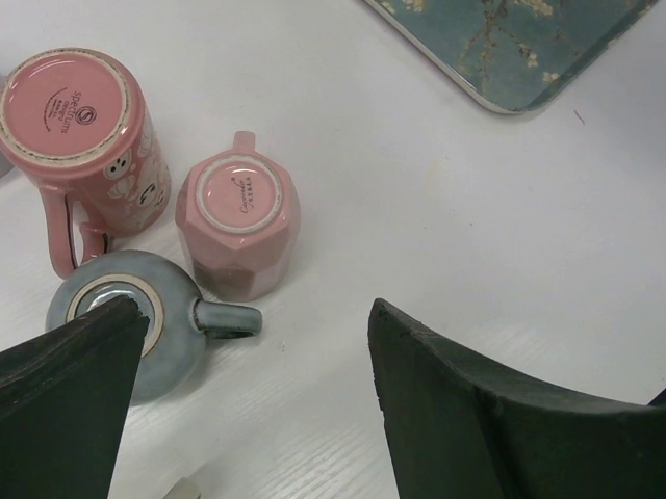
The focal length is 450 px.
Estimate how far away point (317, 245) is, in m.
0.361
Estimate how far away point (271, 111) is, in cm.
39.2
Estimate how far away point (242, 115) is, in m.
0.389
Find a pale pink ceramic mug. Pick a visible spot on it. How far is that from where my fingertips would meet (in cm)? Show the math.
Where the fingertips would meet: pixel (252, 304), depth ≈ 14.9 cm
Pale pink ceramic mug: pixel (72, 127), depth ≈ 25.3 cm
Ahead = object depth - fingertip depth = 25.3 - 14.9 = 10.4 cm
Right of the fingertips ≈ -10.5 cm
Down from the fingertips ≈ -8.8 cm
Distance = √(ahead² + right² + down²) = √(10.4² + (-10.5)² + (-8.8)²) = 17.2 cm
